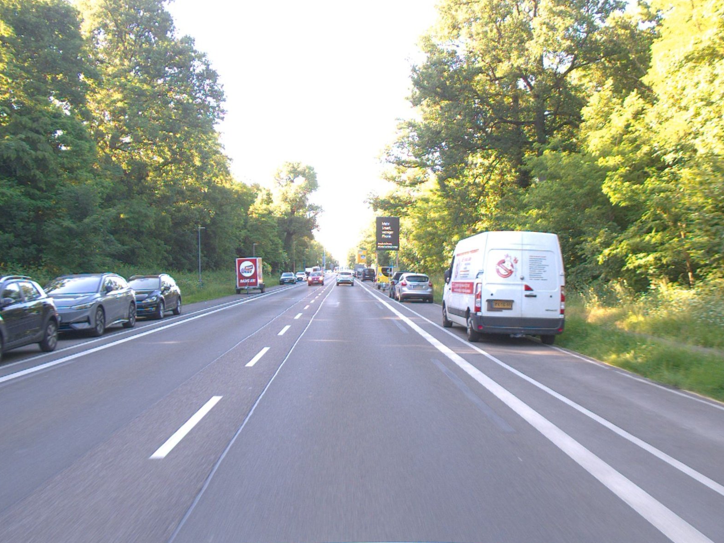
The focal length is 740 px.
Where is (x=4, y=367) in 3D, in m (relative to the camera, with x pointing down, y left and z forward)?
(1.59, 6.19, 12.85)

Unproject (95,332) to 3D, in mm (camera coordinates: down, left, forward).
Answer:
(1438, 6644, 18486)

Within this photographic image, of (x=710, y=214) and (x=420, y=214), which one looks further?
(x=420, y=214)

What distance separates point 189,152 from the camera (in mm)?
54221

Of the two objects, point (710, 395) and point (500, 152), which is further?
point (500, 152)

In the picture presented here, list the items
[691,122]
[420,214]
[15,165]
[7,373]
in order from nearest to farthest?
[7,373]
[691,122]
[15,165]
[420,214]

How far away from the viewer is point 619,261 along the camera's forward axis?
2783cm

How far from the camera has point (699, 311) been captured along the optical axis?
19.4 m

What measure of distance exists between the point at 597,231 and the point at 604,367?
17232mm

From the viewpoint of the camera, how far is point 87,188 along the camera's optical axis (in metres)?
36.4

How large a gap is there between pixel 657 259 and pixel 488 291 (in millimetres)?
13683

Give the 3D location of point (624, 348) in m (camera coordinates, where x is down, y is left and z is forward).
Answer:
(1.42, -5.07, 14.29)

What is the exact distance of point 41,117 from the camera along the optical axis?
125ft

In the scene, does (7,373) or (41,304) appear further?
(41,304)

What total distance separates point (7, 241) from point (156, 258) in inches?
1295

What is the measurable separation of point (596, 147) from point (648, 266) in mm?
6426

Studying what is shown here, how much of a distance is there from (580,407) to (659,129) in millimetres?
31638

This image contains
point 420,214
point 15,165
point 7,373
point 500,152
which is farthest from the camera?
point 420,214

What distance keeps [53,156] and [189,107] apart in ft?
50.1

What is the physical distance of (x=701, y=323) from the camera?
1844 cm

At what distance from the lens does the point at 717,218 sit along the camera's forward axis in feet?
55.9

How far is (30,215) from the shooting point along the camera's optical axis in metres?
35.8

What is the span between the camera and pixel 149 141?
5783cm
